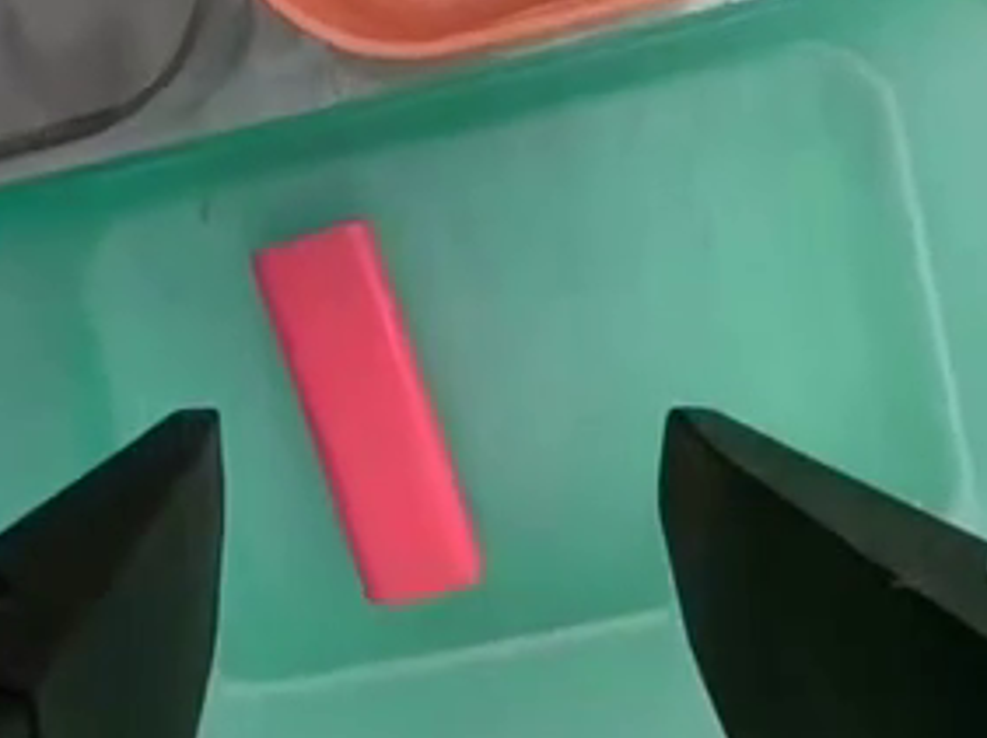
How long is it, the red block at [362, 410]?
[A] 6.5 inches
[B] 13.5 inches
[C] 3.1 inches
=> C
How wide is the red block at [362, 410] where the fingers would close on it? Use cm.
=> 2.5 centimetres
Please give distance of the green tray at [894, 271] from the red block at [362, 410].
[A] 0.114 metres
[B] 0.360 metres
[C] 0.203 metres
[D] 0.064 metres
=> A
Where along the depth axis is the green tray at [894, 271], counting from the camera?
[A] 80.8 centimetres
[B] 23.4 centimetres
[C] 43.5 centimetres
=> B
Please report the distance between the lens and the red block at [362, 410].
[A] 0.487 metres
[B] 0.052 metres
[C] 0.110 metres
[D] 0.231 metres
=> D
